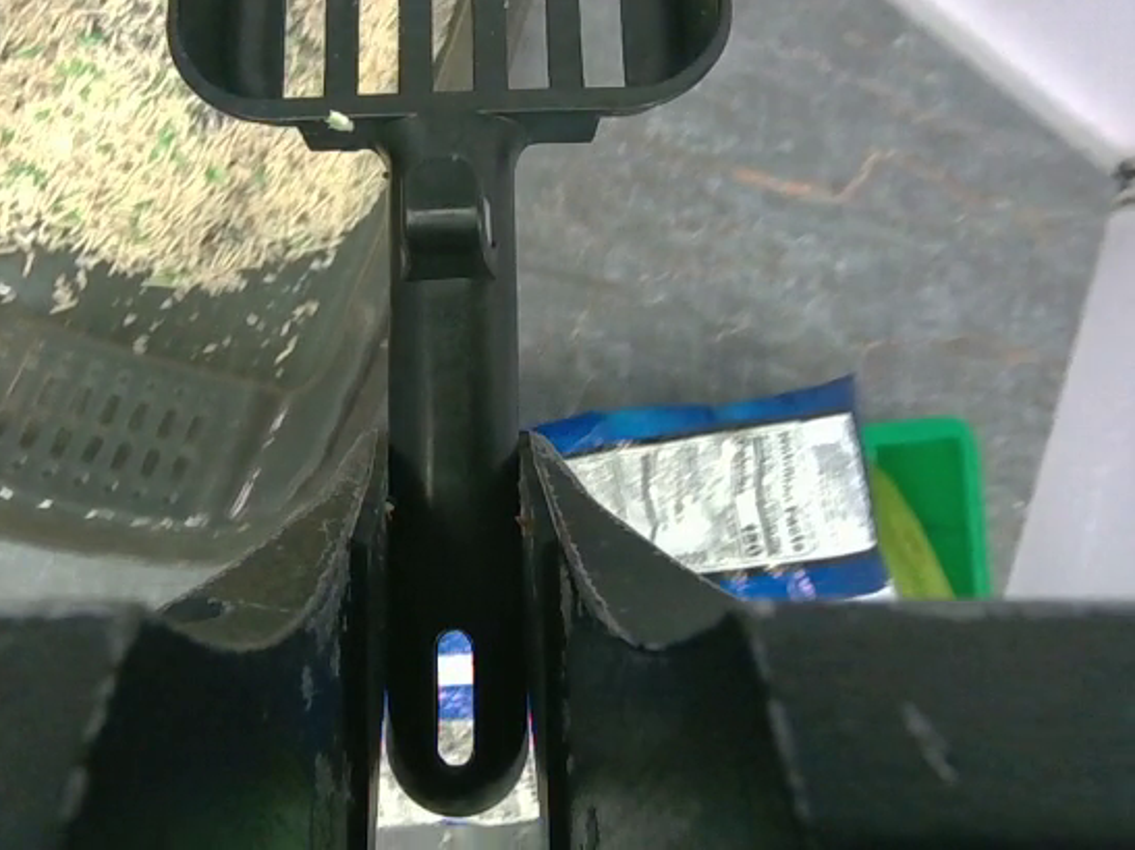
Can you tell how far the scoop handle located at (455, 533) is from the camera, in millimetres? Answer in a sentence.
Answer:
The z-distance from the camera to the scoop handle located at (455, 533) is 128 millimetres.
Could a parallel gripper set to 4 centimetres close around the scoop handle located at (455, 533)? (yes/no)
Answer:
yes
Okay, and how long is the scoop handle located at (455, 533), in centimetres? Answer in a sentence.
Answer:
A ruler laid along the scoop handle located at (455, 533) would read about 11.2 centimetres.
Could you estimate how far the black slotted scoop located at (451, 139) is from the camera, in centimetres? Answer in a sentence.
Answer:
The depth of the black slotted scoop located at (451, 139) is 13.9 centimetres.
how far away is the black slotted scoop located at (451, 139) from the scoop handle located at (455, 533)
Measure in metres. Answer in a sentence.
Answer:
The Euclidean distance from the scoop handle located at (455, 533) to the black slotted scoop located at (451, 139) measures 0.066 metres.
